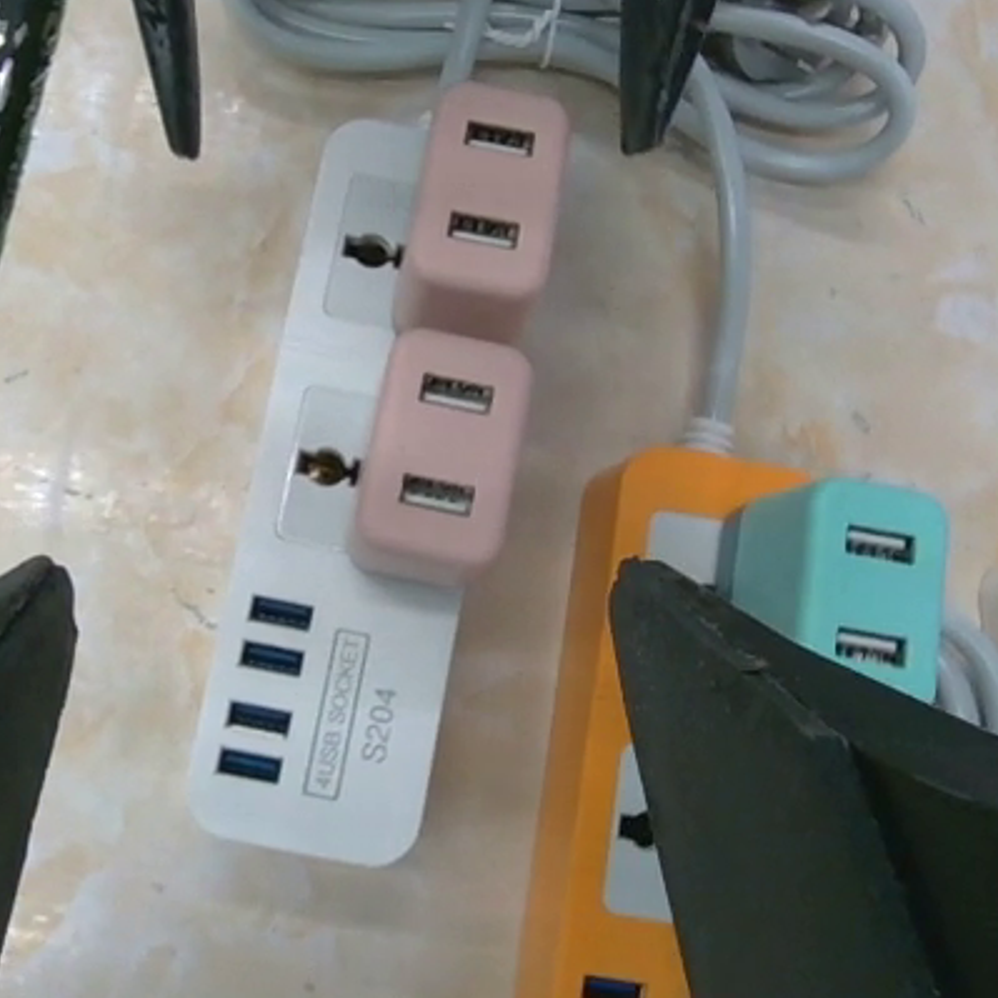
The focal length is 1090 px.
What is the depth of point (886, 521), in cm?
18.8
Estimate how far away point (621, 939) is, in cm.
21.5
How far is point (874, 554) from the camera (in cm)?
18.8
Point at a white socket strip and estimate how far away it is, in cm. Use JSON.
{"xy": [318, 714], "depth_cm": 22.0}
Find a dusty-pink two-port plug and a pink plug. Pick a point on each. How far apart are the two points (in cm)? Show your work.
Dusty-pink two-port plug: at (473, 271), depth ≈ 19.0 cm
Pink plug: at (451, 408), depth ≈ 18.7 cm
Offset in the image plane ≈ 2.5 cm
Depth offset = 19.0 − 18.7 = 0.3 cm
Total distance = √(offset in the image plane² + depth offset²) = √(2.5² + 0.3²) = 2.5 cm
